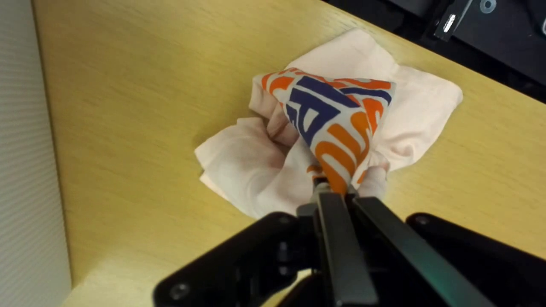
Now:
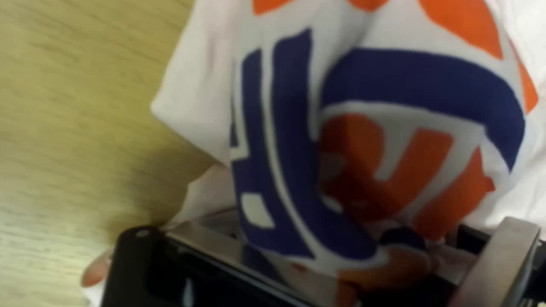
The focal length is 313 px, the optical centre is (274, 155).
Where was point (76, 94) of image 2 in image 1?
[220, 86]
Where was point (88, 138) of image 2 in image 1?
[222, 101]
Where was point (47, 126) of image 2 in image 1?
[210, 97]
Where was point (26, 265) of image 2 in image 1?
[196, 148]
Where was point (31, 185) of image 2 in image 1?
[203, 117]
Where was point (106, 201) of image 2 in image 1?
[224, 125]
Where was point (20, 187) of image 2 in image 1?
[199, 117]
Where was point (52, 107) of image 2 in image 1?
[212, 90]
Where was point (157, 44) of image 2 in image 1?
[245, 70]
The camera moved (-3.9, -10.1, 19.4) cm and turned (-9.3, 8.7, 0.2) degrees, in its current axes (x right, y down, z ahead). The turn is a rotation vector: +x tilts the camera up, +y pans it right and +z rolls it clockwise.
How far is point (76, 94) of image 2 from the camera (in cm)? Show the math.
Match in image 1: (220, 86)
Lens distortion: small
Without the rotation = (220, 86) rotated by (9.3, -8.7, -0.2) degrees = (165, 26)
Shift in x = 165 − 76 = 89 px
Pixels from centre = 165 − 274 = -109 px
Depth = (focal length × move right − pixels from centre × move ahead) ÷ shift = (313 × (-3.9) − (-109) × 19.4) ÷ 89 = (-1220.7 − (-2114.6)) ÷ 89 = 893.9 ÷ 89 = 10.0 cm
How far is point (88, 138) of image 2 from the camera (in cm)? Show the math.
Match in image 1: (222, 101)
Lens distortion: small
Without the rotation = (222, 101) rotated by (9.3, -8.7, -0.2) degrees = (168, 44)
Shift in y = 44 − 138 = -94 px
Pixels from centre = 44 − 155 = -111 px
Depth = (focal length × move down − pixels from centre × move ahead) ÷ shift = (313 × (-10.1) − (-111) × 19.4) ÷ (-94) = (-3161.3 − (-2153.4)) ÷ (-94) = -1007.9 ÷ (-94) = 10.7 cm
